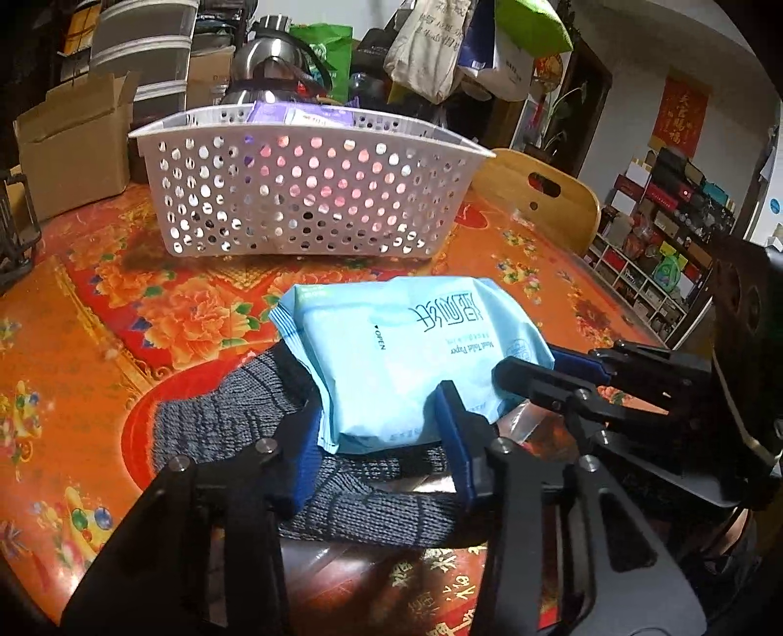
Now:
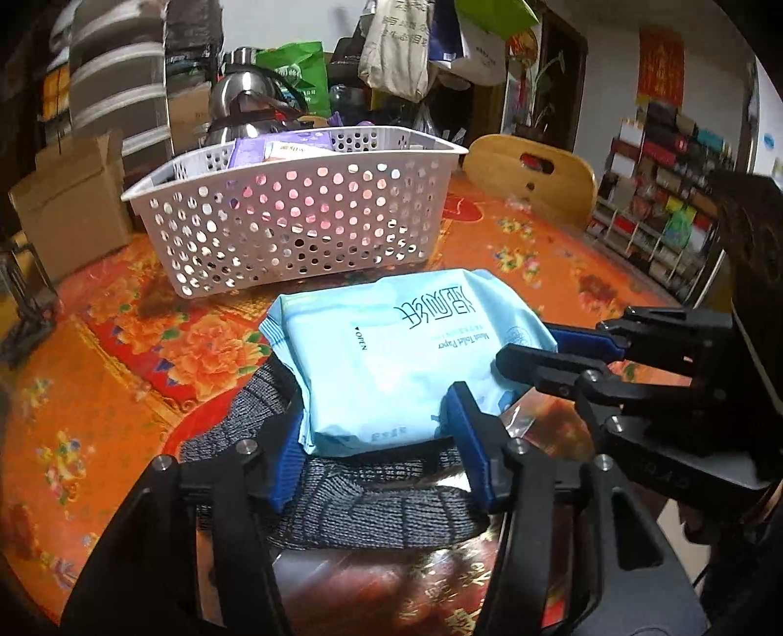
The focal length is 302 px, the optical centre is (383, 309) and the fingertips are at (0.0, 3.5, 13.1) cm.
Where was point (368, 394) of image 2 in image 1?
[388, 395]
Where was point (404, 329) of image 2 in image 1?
[419, 332]
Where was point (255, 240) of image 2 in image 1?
[262, 205]
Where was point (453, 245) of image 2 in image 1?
[457, 249]
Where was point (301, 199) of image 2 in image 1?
[320, 170]
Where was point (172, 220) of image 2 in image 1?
[178, 168]
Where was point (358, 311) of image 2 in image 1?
[376, 309]
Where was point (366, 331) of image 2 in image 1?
[384, 330]
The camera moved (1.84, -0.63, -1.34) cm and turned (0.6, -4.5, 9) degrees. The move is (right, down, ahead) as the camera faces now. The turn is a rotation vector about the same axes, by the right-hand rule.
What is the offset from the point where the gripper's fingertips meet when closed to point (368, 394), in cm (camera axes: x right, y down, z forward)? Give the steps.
Match in image 1: (388, 395)
Lens distortion: small
Corrected for the turn = (388, 395) rotated by (-0.6, 4.5, -9) degrees = (426, 395)
Disparity in x = 426 - 368 = 58 px
Pixels from centre = 426 - 383 = 43 px
Depth = (focal length × move right - pixels from centre × move ahead) / disparity = (302 × 1.84 - 43 × (-1.34)) / 58 = (555.68 - (-57.62)) / 58 = 613.3 / 58 = 10.6 cm
Right of the camera = (x - centre x) × depth / focal length = (368 - 383) × 10.6 / 302 = -0.5 cm
Down from the camera = (y - centre y) × depth / focal length = (394 - 309) × 10.6 / 302 = 3.0 cm
Offset = (right, down, depth) - fingertips = (-0.5, 3.0, 10.6) - (0.0, 3.5, 13.1) = (-0.5, -0.5, -2.5) cm
Between the fingers? maybe
